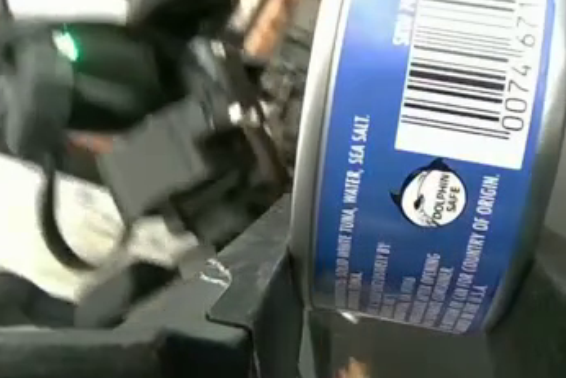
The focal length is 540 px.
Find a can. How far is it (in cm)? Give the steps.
Position in the image: (440, 66)
Endpoints: (307, 87), (563, 126)
Size in the image = sqrt((563 - 307)^2 + (126 - 87)^2) = 259 px
Physical size ≈ 3.6 cm
Distance from the camera = focal length * physical size / size in the image = 540 * 3.6 / 259 = 7.5 cm
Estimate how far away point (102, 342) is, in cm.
3.4
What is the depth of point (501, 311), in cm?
8.1
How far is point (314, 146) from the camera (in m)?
0.077
